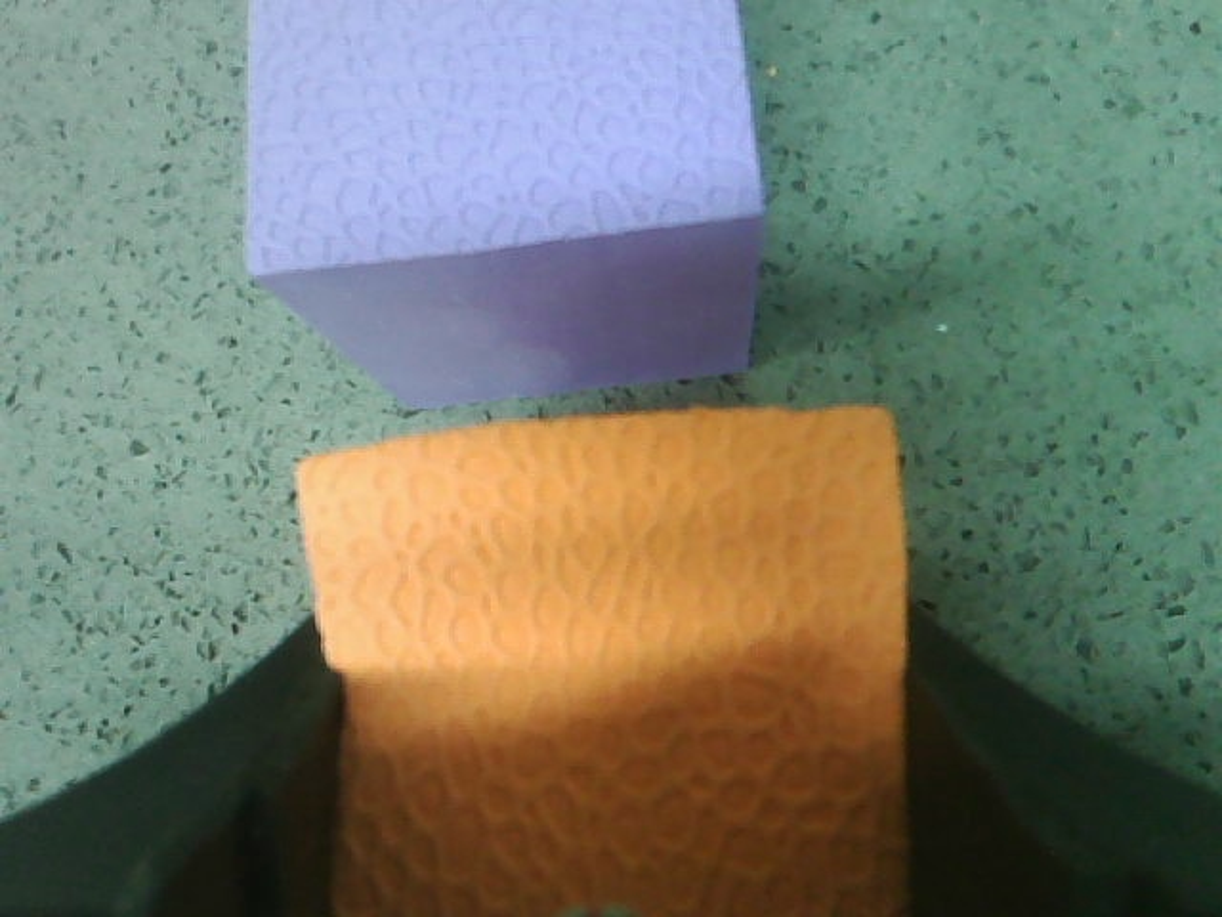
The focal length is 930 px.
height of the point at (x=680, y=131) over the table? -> 5.8 centimeters
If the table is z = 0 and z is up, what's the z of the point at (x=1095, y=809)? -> 7.7 centimeters
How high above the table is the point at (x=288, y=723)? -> 7.4 centimeters
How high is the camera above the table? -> 15.4 centimeters
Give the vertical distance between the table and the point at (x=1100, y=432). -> 0.0 centimeters
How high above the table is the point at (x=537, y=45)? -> 5.7 centimeters
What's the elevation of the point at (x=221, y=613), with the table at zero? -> 0.0 centimeters
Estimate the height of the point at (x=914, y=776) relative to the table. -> 5.9 centimeters
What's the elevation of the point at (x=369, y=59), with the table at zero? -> 5.8 centimeters
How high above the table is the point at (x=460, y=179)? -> 5.8 centimeters
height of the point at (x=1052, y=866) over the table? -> 8.0 centimeters
